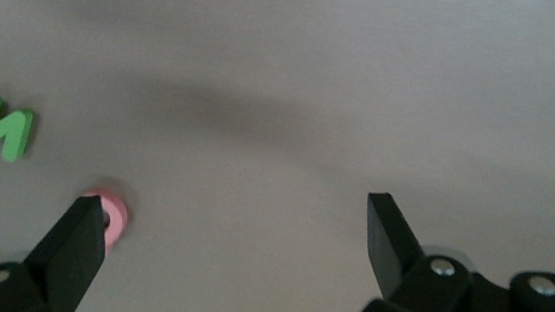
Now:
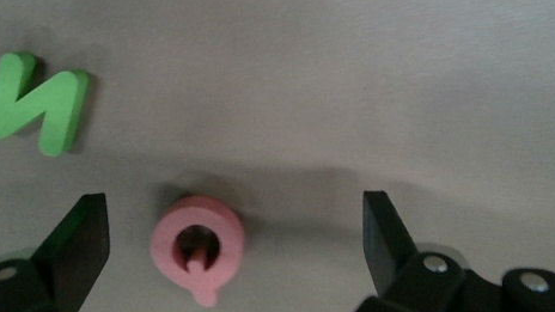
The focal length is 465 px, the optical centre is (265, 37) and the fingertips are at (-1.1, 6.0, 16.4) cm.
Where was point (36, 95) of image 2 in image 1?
[0, 124]
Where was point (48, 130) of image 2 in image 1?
[7, 146]
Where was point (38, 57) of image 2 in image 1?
[3, 100]
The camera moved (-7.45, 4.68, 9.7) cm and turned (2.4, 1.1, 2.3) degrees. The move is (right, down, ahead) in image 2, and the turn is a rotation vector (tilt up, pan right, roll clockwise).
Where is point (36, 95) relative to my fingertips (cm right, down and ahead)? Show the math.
In image 1: (0, 124)
Lens distortion: small
With the camera's turn undone = (0, 124) rotated by (-2.4, -1.1, -2.3) degrees = (-10, 156)
Shift in y = 156 - 95 = 61 px
Pixels from centre = 156 - 37 = 119 px
Depth = (focal length * move down - pixels from centre * move ahead) / shift = (465 * 4.68 - 119 * 9.7) / 61 = (2176.2 - 1154.3) / 61 = 1021.9 / 61 = 16.8 cm
Right of the camera = (x - centre x) * depth / focal length = (36 - 265) * 16.8 / 465 = -8.3 cm
Down from the camera = (y - centre y) * depth / focal length = (95 - 37) * 16.8 / 465 = 2.1 cm
Offset = (right, down, depth) - fingertips = (-8.3, 2.1, 16.8) - (-1.1, 6.0, 16.4) = (-7.2, -3.9, 0.4) cm
Between the fingers? no
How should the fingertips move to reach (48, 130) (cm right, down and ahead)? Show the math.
In image 1: (7, 146)
Lens distortion: small
With the camera's turn undone = (7, 146) rotated by (-2.4, -1.1, -2.3) degrees = (-3, 179)
Shift in x = -3 - 48 = -51 px
Pixels from centre = -3 - 265 = -268 px
Depth = (focal length * move right - pixels from centre * move ahead) / shift = (465 * (-7.45) - (-268) * 9.7) / (-51) = (-3464.25 - (-2599.6)) / (-51) = -864.65 / (-51) = 17.0 cm
Right of the camera = (x - centre x) * depth / focal length = (48 - 265) * 17.0 / 465 = -7.9 cm
Down from the camera = (y - centre y) * depth / focal length = (130 - 37) * 17.0 / 465 = 3.4 cm
Offset = (right, down, depth) - fingertips = (-7.9, 3.4, 17.0) - (-1.1, 6.0, 16.4) = (-6.8, -2.6, 0.6) cm
Between the fingers? no
